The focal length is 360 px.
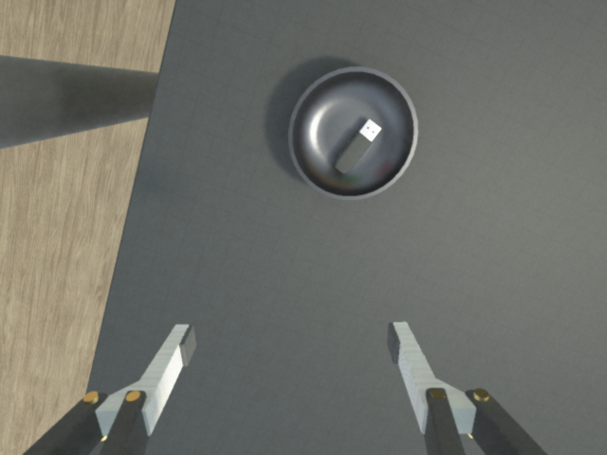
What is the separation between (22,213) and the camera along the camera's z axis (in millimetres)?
1159

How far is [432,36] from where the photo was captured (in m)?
0.265

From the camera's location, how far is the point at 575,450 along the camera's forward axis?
433 millimetres

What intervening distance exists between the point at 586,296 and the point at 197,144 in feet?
1.284

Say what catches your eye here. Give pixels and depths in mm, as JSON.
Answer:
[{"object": "plug", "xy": [357, 147], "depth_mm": 278}, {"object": "bowl", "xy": [339, 122], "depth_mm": 281}]

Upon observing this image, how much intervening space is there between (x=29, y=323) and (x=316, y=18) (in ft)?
5.044

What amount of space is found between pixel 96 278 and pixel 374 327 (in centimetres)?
119.7

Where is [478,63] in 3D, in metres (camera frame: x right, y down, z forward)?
(0.132, -0.125, 0.272)

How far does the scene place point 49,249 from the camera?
1207 mm

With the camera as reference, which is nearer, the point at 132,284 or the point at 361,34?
the point at 361,34

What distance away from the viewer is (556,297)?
1.155ft

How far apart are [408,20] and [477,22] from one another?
0.168 feet

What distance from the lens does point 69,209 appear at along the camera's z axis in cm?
115.9

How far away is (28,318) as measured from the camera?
51.18 inches

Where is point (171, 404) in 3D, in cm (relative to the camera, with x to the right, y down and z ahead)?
(-14.1, 18.9, 38.4)

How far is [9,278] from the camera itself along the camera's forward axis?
4.067ft

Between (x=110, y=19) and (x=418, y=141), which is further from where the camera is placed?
(x=110, y=19)

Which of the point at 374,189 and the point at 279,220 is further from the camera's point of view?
the point at 279,220
